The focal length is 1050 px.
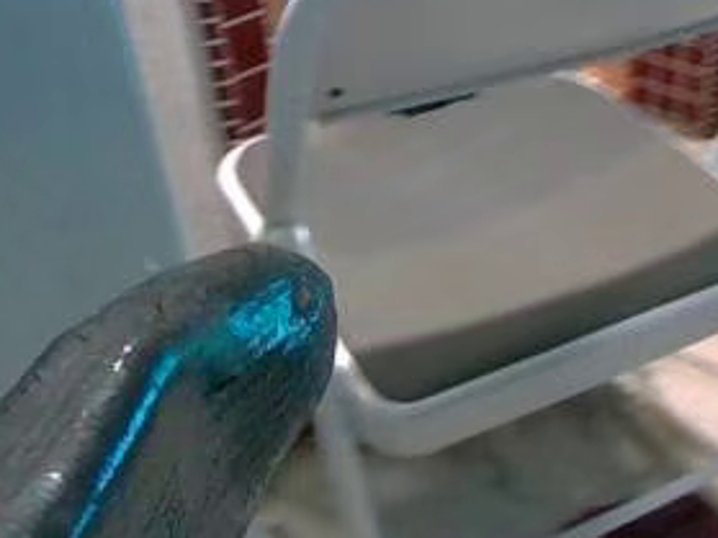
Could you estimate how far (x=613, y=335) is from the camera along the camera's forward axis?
2.519 feet

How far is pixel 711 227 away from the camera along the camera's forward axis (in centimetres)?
84.2

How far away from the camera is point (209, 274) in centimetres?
8.9

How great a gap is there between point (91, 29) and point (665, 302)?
0.508 meters

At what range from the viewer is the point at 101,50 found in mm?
421

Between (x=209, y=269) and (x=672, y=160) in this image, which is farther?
(x=672, y=160)

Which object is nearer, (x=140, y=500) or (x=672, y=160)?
(x=140, y=500)

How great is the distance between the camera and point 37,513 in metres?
0.065

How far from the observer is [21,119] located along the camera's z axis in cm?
40.3

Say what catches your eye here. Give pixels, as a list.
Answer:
- grey folding chair (562, 153)

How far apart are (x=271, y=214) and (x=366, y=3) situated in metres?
0.183

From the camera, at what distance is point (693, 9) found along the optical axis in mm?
632

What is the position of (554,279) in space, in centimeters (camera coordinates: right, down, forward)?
(15.6, 0.9, 81.4)

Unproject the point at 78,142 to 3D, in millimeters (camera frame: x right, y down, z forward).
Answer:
(-107, -49, 423)

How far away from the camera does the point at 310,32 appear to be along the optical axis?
0.528 metres

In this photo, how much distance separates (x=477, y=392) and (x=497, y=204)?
212 millimetres

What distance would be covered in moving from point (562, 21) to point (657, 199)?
326mm
